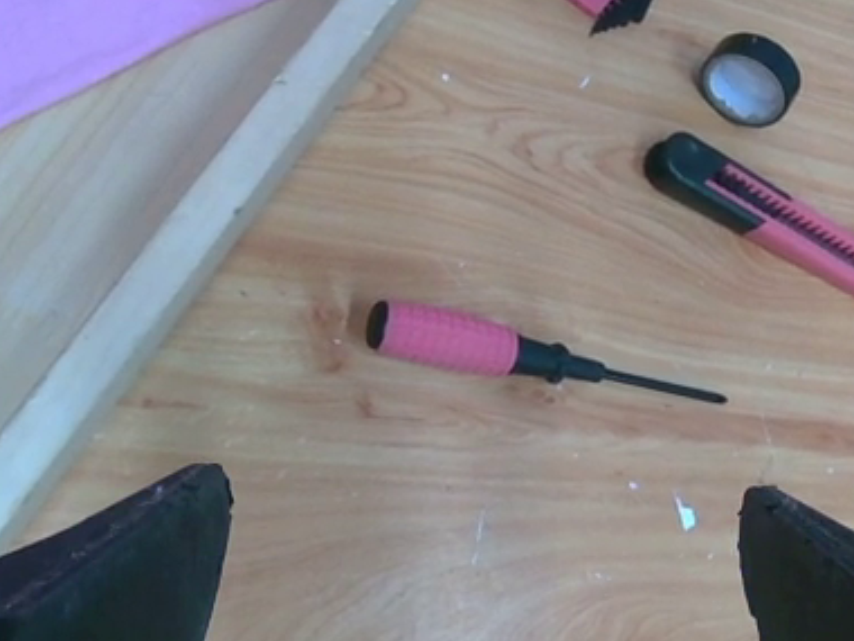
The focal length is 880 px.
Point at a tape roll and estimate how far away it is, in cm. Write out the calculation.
Pixel: (751, 73)
Opposite edges: (712, 54), (787, 104)
Size in pixels = √((787 − 712)² + (104 − 54)²) = 90 px
Actual size ≈ 3.9 cm
Depth = focal length × actual size / size in pixels = 880 × 3.9 / 90 = 38.1 cm
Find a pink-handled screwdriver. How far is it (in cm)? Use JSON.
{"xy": [432, 336], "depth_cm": 32.0}
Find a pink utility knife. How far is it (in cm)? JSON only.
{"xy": [697, 174], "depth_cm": 37.6}
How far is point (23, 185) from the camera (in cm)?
29.0
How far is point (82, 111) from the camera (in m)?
0.300
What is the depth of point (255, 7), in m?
0.326
